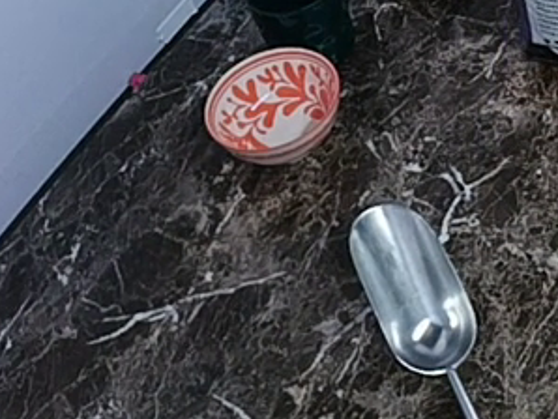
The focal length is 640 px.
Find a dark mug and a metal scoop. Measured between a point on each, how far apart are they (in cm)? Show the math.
Dark mug: pixel (319, 12), depth ~ 54.1 cm
Metal scoop: pixel (414, 288), depth ~ 37.9 cm
Offset in the image plane ~ 21.0 cm
Depth offset = 54.1 - 37.9 = 16.2 cm
Straight-line distance = sqrt(offset in the image plane**2 + depth offset**2) = sqrt(21.0**2 + 16.2**2) = 26.5 cm
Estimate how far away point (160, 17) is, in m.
0.730
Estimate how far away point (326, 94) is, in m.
0.528
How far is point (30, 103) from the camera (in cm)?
63.4
